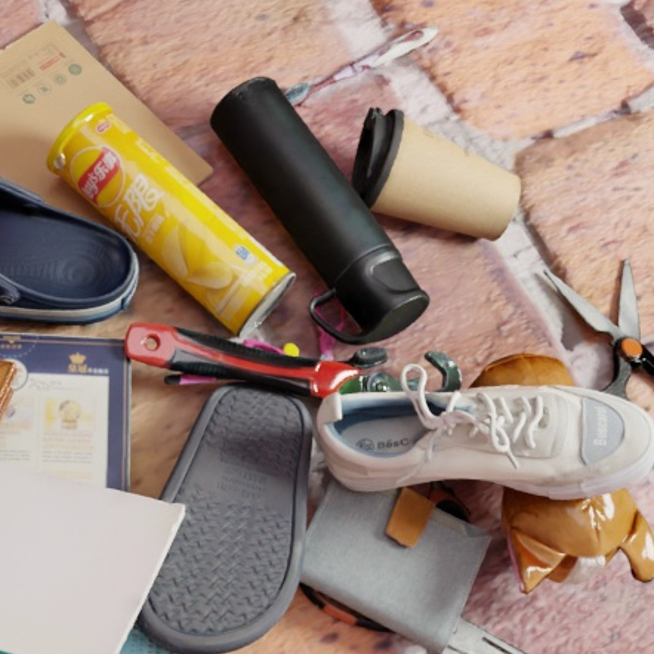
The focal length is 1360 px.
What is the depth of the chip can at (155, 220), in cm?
109.1
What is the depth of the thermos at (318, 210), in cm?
112.5
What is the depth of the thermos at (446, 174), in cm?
116.3
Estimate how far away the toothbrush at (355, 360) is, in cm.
107.0
